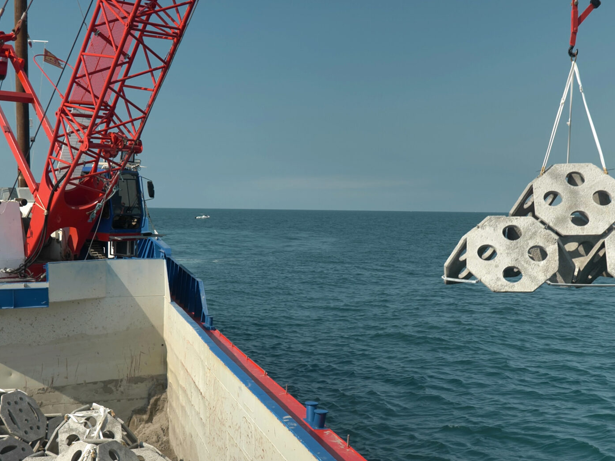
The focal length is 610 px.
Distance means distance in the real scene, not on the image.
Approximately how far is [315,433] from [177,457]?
7544 millimetres

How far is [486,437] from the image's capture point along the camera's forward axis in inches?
610

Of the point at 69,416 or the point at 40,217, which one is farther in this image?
the point at 40,217

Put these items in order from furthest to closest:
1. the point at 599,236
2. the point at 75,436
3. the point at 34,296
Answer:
the point at 34,296 → the point at 75,436 → the point at 599,236

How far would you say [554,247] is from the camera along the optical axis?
859cm

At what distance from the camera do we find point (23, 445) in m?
13.3

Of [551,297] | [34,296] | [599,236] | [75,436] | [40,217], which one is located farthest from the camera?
[551,297]

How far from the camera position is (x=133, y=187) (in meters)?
23.8

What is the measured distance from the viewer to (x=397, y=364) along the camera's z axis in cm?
2303

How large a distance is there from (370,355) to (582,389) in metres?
8.32

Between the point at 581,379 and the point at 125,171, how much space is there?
18.1m

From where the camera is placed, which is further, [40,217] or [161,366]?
[40,217]

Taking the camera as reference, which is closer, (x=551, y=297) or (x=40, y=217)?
(x=40, y=217)

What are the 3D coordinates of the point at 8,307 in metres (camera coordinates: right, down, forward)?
(-7.30, 1.91, 15.56)

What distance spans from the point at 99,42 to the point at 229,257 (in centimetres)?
4655

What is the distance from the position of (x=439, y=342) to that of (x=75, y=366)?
15.7 meters

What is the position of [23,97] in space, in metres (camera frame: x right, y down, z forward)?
(-9.99, -4.67, 22.58)

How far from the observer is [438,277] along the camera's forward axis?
2042 inches

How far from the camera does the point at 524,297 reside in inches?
1571

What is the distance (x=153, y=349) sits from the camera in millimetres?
17054

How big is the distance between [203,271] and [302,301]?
17862 millimetres

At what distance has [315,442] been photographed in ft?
26.0

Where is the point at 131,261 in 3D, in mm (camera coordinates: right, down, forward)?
(-4677, 858, 16708)
